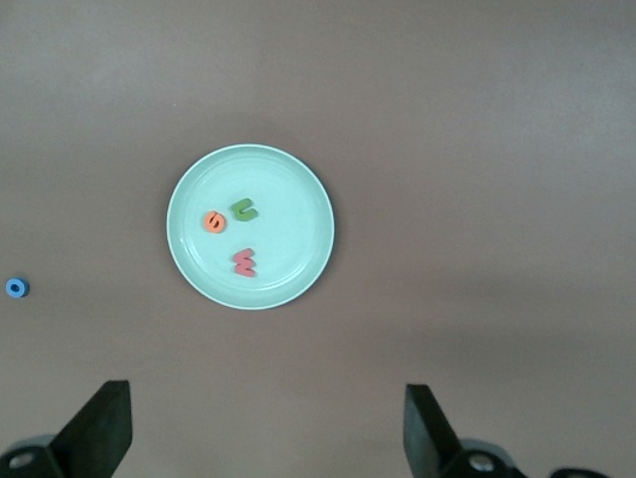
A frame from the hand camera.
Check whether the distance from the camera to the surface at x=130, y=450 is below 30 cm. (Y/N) N
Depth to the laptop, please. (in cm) Laptop not found
